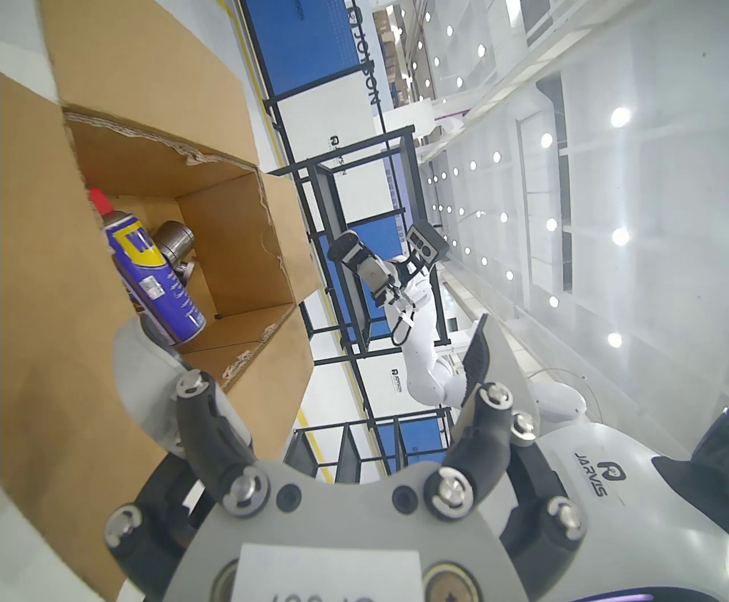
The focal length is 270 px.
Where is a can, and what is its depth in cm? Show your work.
Pixel: (152, 283)
Endpoints: (107, 214), (190, 340)
Span in the image = sqrt((190 - 107)^2 + (340 - 214)^2) = 151 px
Physical span: about 16.5 cm
Depth = focal length * physical span / span in the image = 270 * 16.5 / 151 = 29.5 cm
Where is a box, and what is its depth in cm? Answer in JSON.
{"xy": [166, 141], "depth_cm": 24.2}
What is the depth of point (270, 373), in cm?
32.8
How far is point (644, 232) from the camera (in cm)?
314.4
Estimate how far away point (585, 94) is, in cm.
334.1
